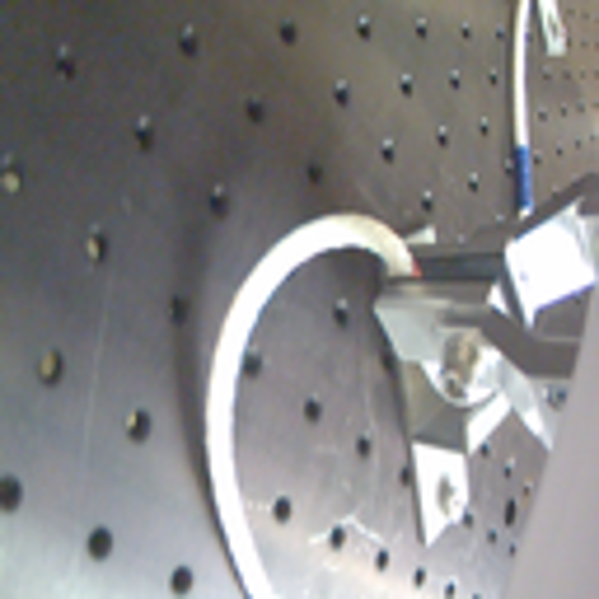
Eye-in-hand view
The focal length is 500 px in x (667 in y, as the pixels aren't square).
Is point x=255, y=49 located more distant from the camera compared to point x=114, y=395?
Yes
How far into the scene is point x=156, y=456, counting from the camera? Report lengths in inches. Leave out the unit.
4.8
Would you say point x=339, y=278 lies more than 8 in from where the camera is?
No
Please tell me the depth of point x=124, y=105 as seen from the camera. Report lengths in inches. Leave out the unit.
4.7
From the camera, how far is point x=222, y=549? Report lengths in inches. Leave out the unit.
5.2
